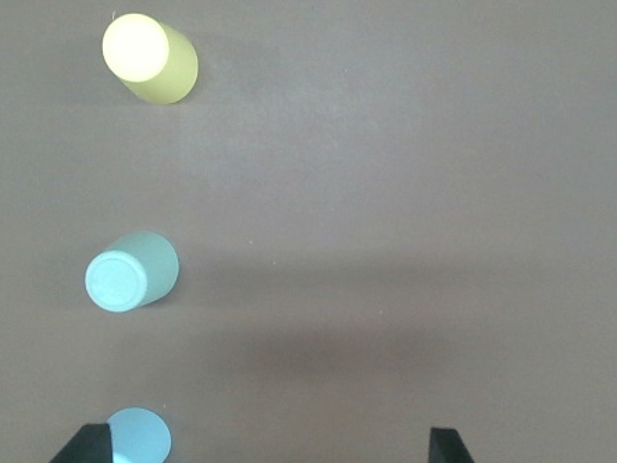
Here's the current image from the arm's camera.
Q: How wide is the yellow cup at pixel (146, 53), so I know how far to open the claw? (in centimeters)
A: 6.3 centimeters.
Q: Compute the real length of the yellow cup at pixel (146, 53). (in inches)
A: 3.9 inches.
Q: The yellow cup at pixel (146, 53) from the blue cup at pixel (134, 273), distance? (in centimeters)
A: 19.0 centimeters.
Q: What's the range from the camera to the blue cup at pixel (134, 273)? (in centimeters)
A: 47.8 centimeters.
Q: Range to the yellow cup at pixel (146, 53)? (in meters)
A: 0.455 meters.
